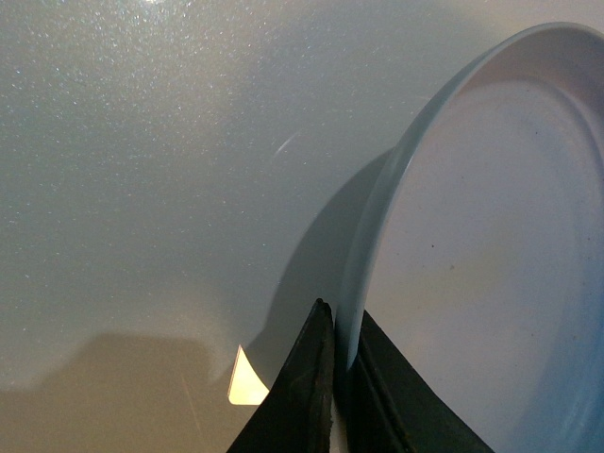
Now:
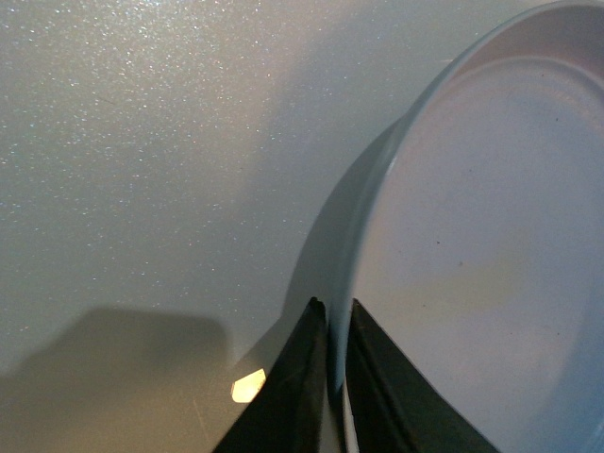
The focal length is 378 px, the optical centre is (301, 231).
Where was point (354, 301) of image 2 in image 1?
on the gripper
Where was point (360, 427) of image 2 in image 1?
on the gripper
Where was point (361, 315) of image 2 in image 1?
on the gripper
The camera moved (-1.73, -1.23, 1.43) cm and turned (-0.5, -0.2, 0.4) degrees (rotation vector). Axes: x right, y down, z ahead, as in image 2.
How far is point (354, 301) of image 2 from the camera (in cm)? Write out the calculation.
Same point in image 1: it moves with the camera, so can't triangulate
Depth by eye ≈ 9.5 cm
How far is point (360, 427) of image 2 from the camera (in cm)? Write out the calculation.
Same point in image 1: it moves with the camera, so can't triangulate
Depth by eye ≈ 8.3 cm
